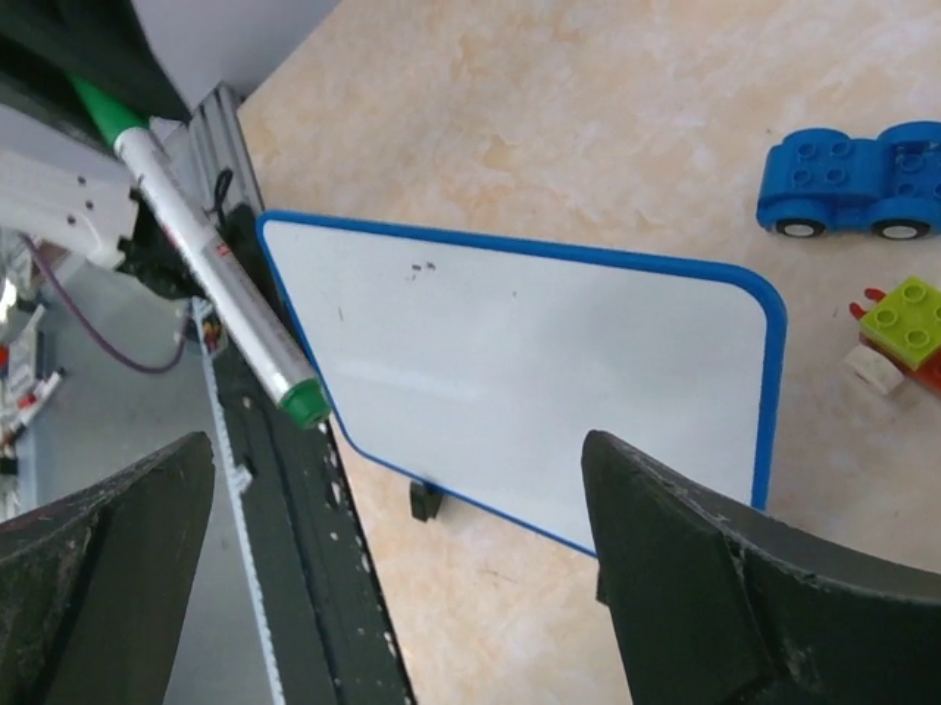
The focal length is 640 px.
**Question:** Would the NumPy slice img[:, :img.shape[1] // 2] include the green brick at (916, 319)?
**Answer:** no

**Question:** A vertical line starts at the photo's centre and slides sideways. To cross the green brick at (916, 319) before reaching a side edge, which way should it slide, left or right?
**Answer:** right

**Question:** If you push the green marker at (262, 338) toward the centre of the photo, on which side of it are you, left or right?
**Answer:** left

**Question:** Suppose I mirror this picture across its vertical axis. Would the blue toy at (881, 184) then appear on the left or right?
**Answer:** left

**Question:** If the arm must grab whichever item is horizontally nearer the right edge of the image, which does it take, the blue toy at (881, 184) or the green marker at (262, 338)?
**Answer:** the blue toy

